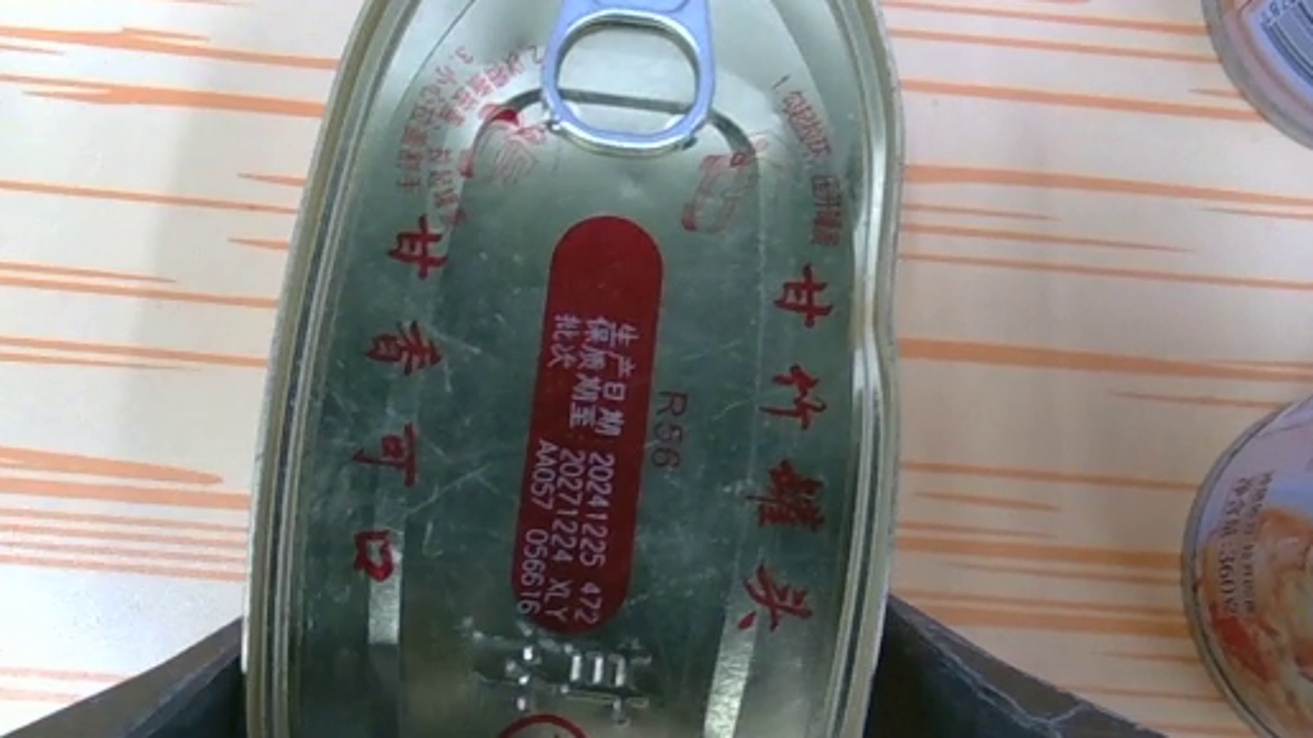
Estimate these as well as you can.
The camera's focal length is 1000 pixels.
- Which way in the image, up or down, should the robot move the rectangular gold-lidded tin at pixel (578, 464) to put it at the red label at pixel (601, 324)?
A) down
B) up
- B)
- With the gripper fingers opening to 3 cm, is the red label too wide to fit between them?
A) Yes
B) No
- B)
